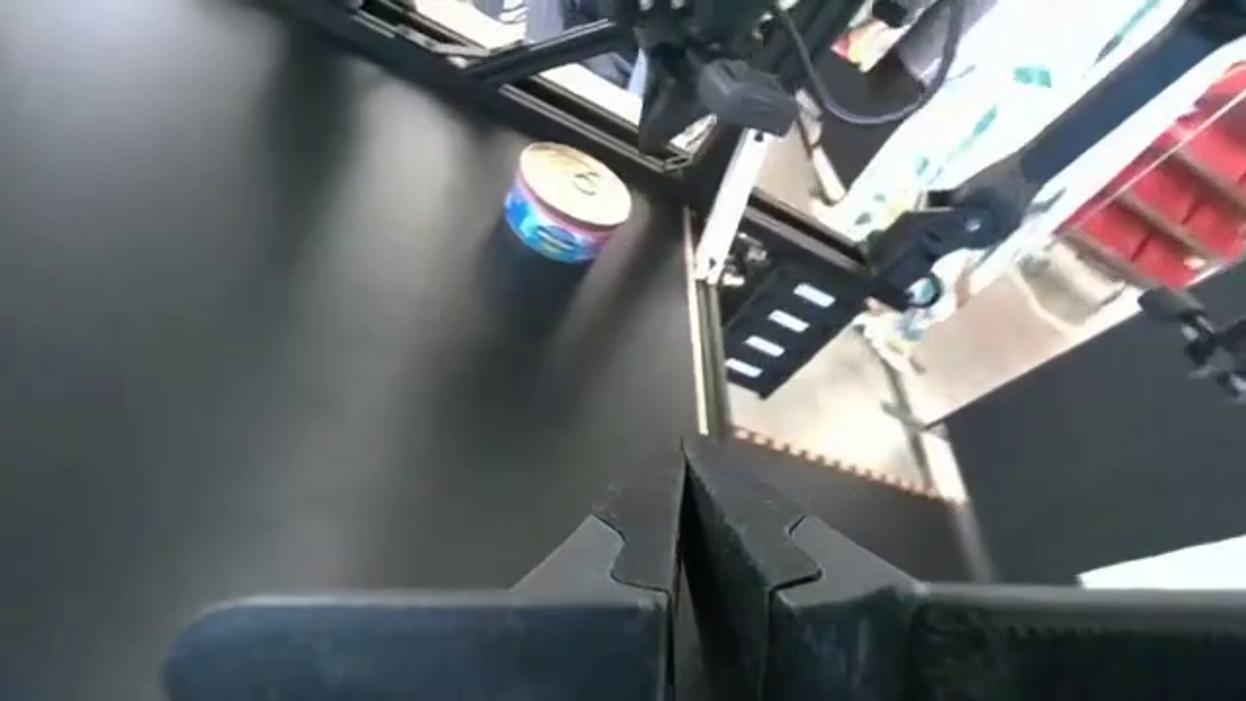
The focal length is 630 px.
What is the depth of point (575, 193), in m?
0.439
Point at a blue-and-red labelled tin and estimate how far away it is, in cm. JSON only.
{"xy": [569, 197], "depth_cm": 43.3}
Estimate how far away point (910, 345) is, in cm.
255.1
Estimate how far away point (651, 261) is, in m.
0.508
